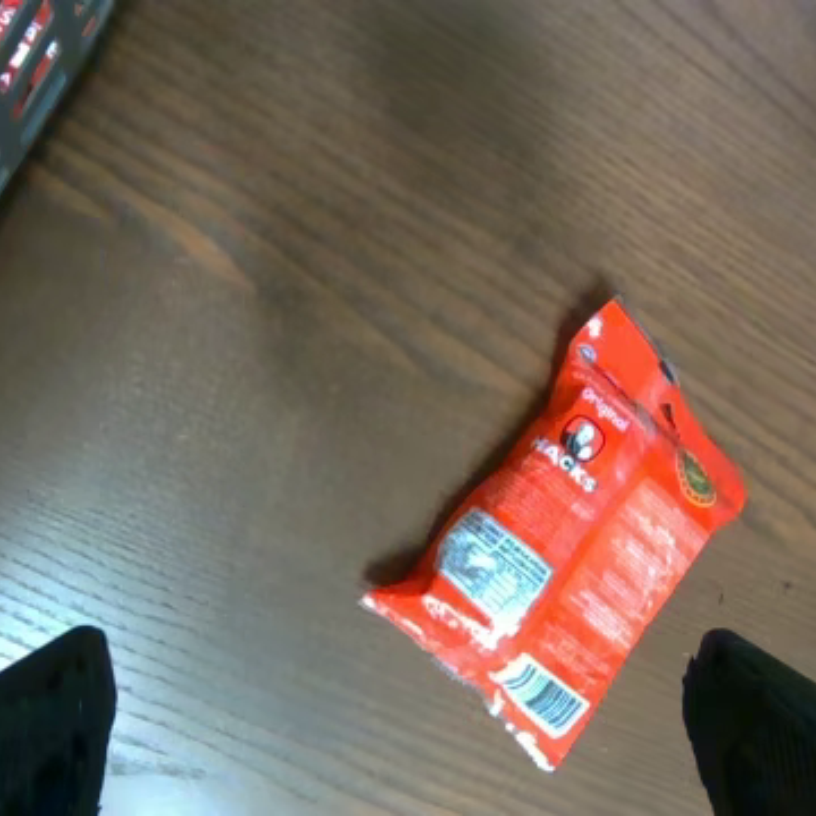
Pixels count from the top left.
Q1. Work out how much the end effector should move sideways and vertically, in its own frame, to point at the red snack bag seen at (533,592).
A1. The sideways and vertical offset from the gripper's axis to the red snack bag seen at (533,592) is 5.5 centimeters to the right and 12.1 centimeters down.

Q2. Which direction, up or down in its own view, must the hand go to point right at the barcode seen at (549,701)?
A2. Head down to aim at the barcode seen at (549,701).

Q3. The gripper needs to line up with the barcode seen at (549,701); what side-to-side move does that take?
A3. Looks like 6.3 centimeters to the right.

